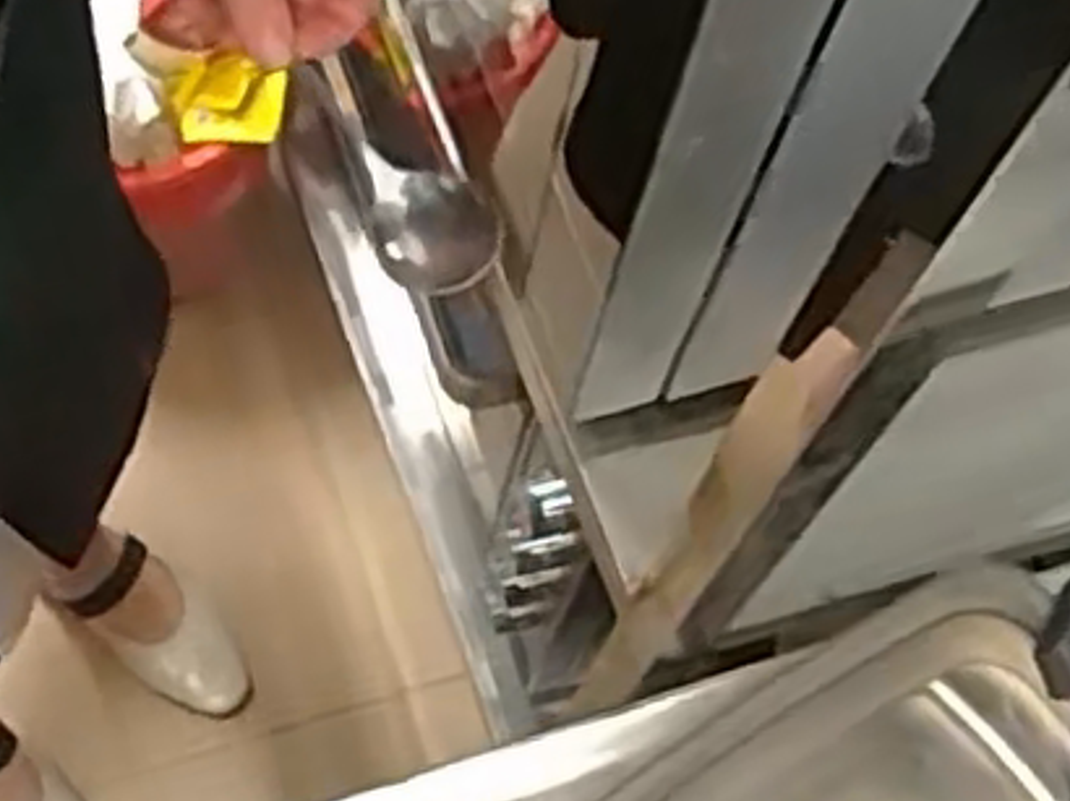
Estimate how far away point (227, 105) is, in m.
1.207
